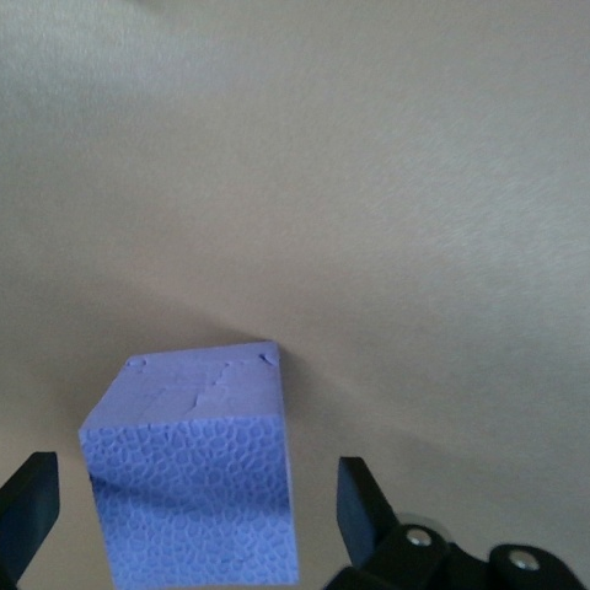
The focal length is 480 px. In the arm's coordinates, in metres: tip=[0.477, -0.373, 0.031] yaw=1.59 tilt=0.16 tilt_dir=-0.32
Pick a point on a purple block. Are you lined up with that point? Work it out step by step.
Purple block: at (182, 441)
Where the gripper would land: (199, 480)
Gap right in the picture ≈ 0.000 m
Gap up in the picture ≈ 0.031 m
Picture right, in the arm's axes = (cos(yaw), sin(yaw)) = (cos(1.59), sin(1.59)) = (-0.019, 1.000)
Picture up, in the arm's axes = (-sin(yaw), cos(yaw)) = (-1.000, -0.019)
Move = gap right * picture right + gap up * picture up = 0.000 * (-0.019, 1.000) + 0.031 * (-1.000, -0.019) = (-0.031, -0.001) m
New position = tip + move = (0.477, -0.373) + (-0.031, -0.001) = (0.446, -0.374) m
Distance to move = sqrt((-0.031)^2 + (-0.001)^2) = 0.031 m
Lined up (within 0.02 m)? 0.031 >= 0.02, so no
